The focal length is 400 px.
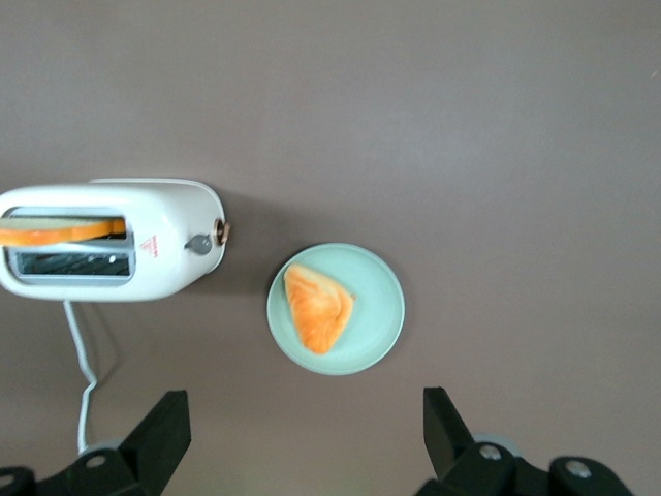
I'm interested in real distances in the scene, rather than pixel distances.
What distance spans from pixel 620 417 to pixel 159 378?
73.5 cm

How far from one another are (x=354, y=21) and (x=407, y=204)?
0.842ft

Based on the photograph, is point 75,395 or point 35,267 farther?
point 75,395

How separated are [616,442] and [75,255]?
824mm

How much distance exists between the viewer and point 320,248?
574 millimetres

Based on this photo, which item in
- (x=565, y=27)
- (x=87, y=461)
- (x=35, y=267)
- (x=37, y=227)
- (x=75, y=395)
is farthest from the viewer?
(x=75, y=395)

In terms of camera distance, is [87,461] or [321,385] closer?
[87,461]

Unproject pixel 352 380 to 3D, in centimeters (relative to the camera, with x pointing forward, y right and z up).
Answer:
(62.6, 2.8, -20.8)

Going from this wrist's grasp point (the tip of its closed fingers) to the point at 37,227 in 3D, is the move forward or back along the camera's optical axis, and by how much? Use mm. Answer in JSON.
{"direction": "forward", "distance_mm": 240}

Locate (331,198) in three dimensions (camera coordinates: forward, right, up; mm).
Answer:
(574, -6, 72)

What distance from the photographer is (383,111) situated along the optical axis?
549 millimetres

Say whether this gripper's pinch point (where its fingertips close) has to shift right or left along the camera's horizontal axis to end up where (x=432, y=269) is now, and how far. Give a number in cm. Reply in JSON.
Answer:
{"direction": "right", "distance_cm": 15.3}

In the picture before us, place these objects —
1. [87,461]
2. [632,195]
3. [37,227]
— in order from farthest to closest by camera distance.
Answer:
[632,195] > [37,227] > [87,461]

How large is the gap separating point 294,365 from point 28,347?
43.3cm

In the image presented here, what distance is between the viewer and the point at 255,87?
55.0 cm

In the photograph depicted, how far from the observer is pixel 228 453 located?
2.159ft

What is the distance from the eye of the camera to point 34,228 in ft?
1.272

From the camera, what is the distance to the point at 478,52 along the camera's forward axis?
53.1 centimetres

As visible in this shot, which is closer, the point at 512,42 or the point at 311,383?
the point at 512,42

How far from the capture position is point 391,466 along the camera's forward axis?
2.136 feet

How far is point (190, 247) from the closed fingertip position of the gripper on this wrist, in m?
0.336

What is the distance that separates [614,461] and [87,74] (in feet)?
3.261

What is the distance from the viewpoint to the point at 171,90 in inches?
21.82

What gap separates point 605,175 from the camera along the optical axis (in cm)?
55.4

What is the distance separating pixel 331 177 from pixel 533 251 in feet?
1.030

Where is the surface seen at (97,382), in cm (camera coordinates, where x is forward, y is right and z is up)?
(64.4, -38.7, -21.9)

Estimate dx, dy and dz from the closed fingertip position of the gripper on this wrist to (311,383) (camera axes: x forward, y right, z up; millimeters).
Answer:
(475, -28, -161)
